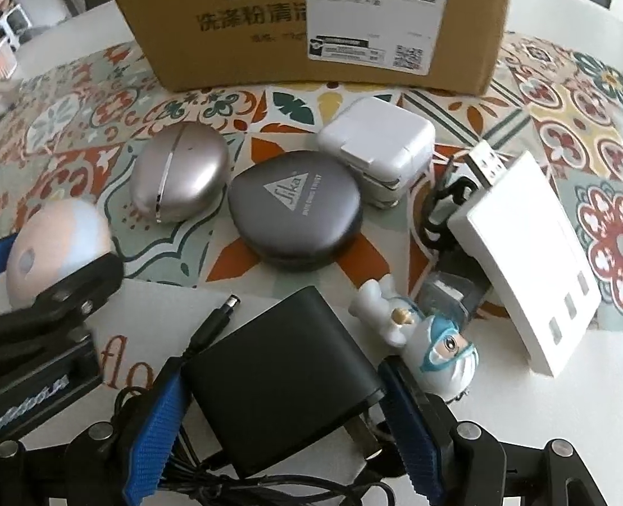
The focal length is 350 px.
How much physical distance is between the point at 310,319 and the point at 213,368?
0.109 feet

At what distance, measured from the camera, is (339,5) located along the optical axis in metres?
0.159

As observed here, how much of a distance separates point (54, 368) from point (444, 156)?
198mm

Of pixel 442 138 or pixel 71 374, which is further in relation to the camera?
pixel 442 138

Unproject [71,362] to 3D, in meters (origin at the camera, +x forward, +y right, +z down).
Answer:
(0.080, -0.070, 0.032)

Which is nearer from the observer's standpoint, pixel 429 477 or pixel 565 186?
pixel 429 477

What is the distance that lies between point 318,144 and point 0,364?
15.2cm

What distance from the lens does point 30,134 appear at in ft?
0.862

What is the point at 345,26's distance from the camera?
17.2 centimetres

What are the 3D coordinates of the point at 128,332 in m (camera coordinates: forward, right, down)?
(0.148, -0.088, 0.038)

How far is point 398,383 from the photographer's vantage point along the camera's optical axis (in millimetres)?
97

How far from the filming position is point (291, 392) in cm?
9.3

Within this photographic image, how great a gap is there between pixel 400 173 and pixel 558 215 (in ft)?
0.230

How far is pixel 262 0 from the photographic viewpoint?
0.532 ft

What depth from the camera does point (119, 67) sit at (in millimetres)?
288

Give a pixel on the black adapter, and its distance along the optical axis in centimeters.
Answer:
(279,381), 9.5 centimeters

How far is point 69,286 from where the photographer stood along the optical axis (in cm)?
10.9

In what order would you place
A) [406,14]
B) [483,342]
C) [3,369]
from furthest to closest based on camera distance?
[406,14], [483,342], [3,369]
